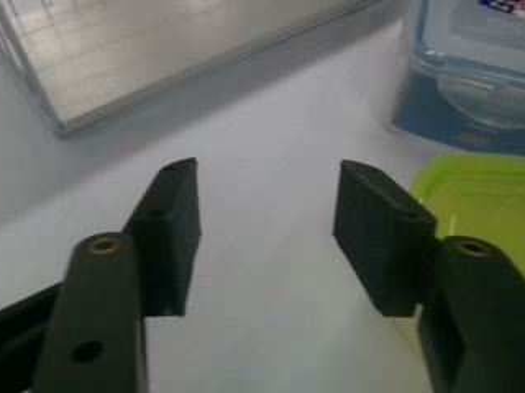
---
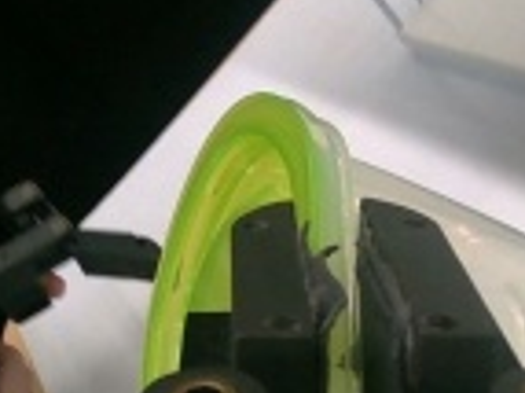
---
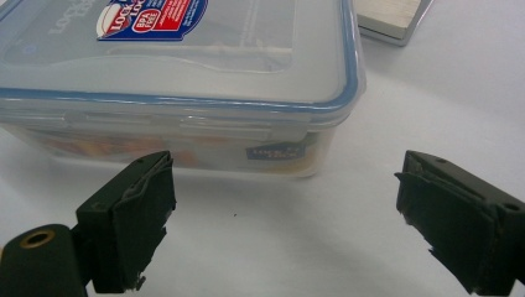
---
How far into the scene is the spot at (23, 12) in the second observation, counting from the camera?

1178 mm

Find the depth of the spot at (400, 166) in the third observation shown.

162 mm

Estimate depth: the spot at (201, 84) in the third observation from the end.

281 mm

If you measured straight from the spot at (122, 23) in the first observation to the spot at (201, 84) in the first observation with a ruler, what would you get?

94 mm

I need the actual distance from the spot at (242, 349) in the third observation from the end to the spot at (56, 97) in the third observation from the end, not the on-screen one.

207 mm

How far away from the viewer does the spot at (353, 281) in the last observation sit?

132 mm

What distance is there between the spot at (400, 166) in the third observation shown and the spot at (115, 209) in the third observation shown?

154 mm

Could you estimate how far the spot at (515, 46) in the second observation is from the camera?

326 mm

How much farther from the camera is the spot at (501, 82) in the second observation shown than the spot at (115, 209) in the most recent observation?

279 mm

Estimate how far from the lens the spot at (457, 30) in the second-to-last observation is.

356 mm

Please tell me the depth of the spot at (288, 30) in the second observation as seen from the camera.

487 mm

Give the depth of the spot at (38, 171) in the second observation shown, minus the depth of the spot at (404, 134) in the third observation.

1094 mm

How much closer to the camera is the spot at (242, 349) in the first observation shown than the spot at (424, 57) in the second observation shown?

217 mm

